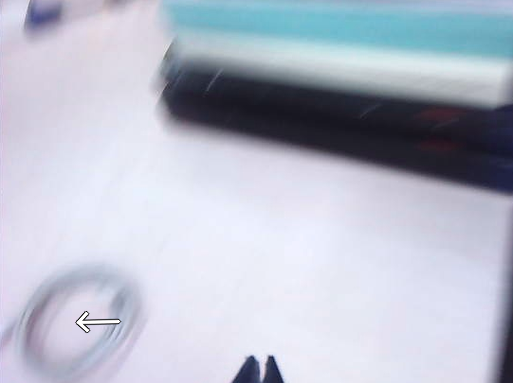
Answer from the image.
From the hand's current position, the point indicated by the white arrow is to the left.
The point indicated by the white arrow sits 30.1 cm from the camera.
